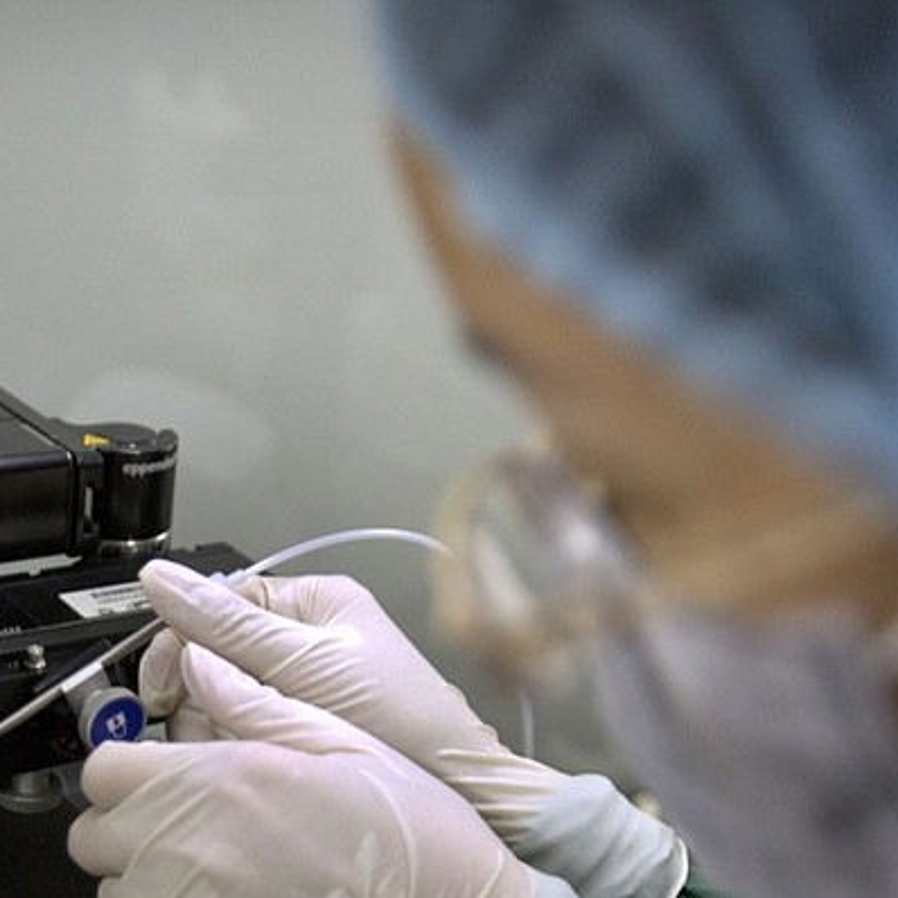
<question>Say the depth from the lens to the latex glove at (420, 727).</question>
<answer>675mm</answer>
